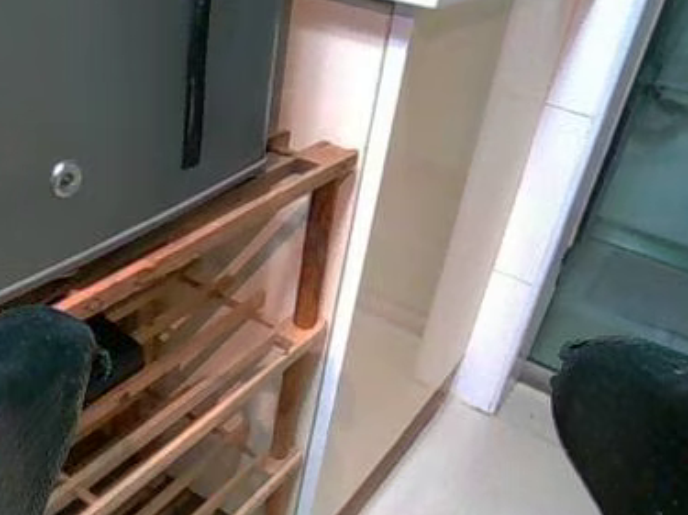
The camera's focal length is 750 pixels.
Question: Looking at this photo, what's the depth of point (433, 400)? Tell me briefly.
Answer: Depth: 125.7 cm.

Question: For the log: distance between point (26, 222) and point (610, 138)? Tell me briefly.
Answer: Approximately 90.6 cm.

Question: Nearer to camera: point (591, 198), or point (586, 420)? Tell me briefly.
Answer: I'd say point (586, 420).

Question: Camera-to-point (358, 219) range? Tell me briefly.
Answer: 65.8 cm from the camera.

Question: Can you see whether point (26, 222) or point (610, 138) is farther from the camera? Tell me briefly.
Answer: That would be point (610, 138).

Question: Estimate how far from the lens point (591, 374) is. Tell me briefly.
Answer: It's roughly 9.4 cm from the lens.

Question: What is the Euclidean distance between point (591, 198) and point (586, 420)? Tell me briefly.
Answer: Roughly 121.9 cm.

